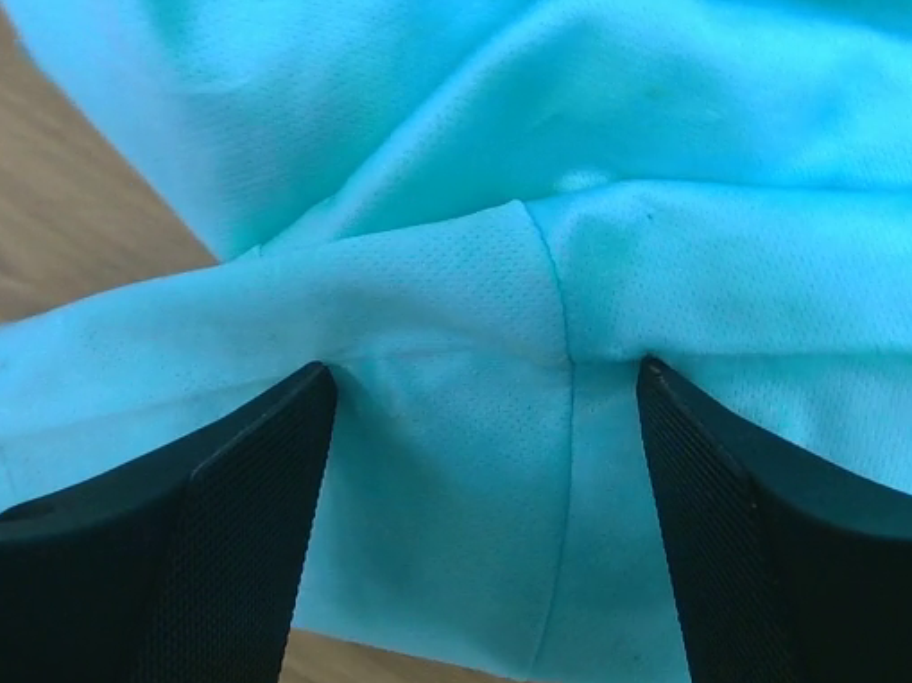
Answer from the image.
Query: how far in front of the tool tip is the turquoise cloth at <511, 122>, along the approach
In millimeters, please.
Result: 30 mm
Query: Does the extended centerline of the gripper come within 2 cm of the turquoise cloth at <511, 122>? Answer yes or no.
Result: no
